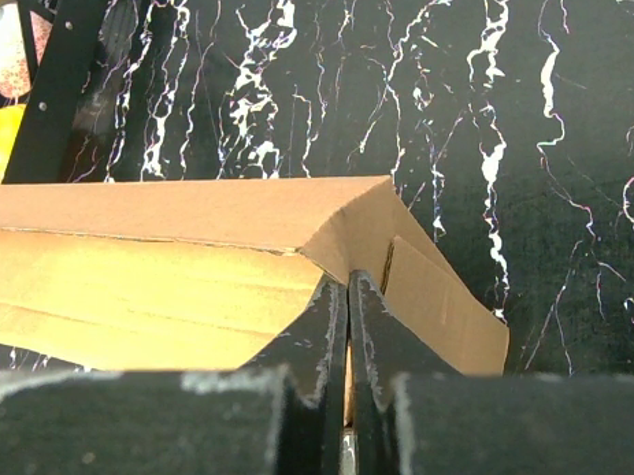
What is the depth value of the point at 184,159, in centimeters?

49.3 centimeters

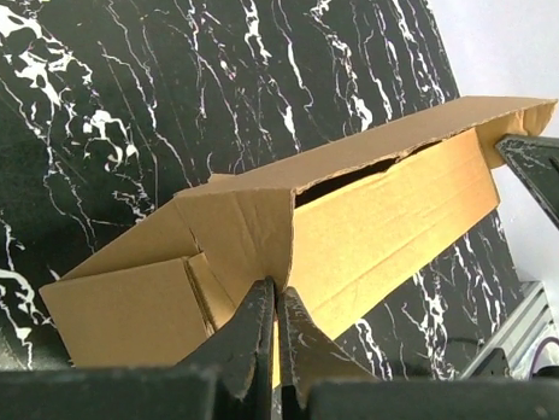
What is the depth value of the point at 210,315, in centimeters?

17.6 centimeters

